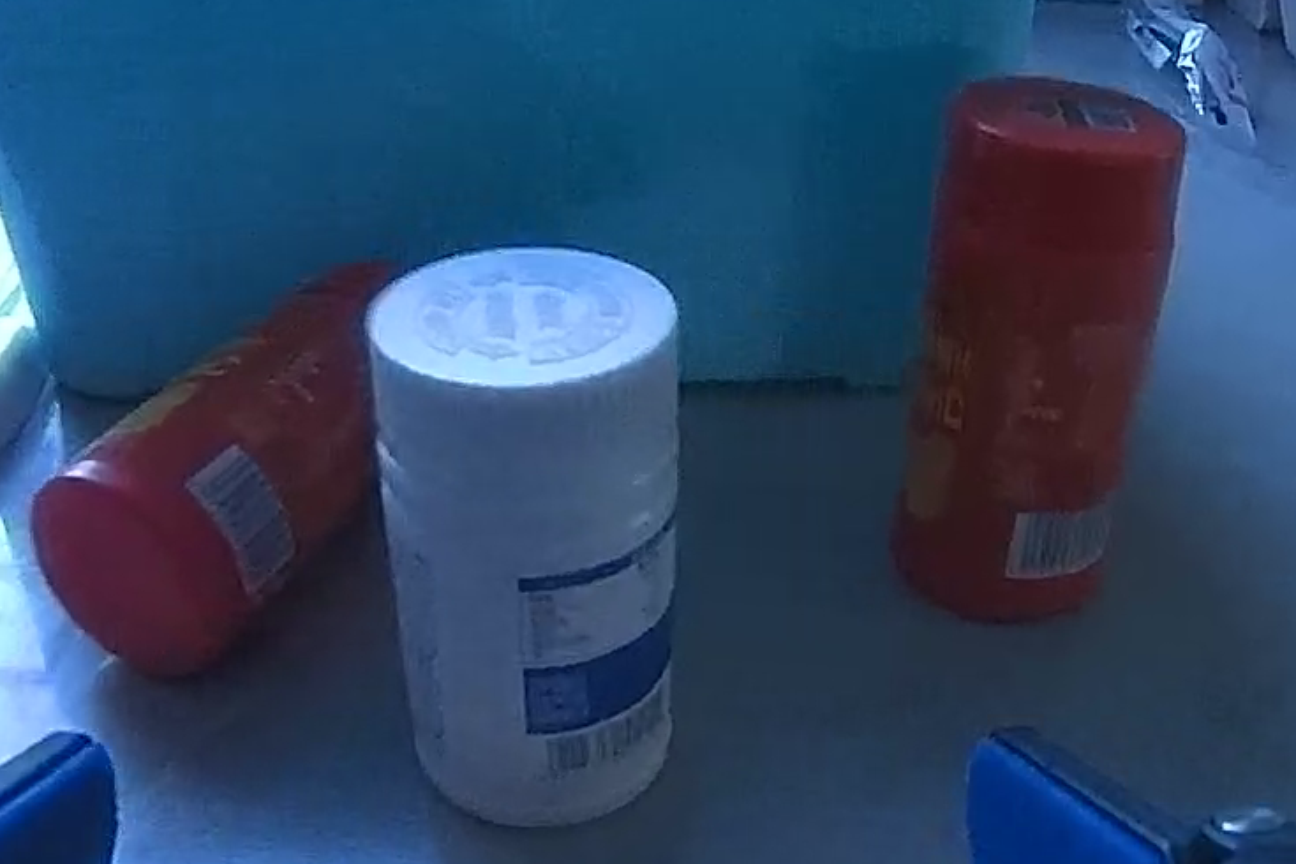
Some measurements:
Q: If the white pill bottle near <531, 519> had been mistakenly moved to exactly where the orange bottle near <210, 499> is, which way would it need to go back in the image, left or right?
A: right
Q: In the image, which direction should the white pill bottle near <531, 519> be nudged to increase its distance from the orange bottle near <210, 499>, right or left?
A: right
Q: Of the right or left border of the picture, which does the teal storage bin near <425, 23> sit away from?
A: right
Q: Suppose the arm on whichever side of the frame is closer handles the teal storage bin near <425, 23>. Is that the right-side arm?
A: no
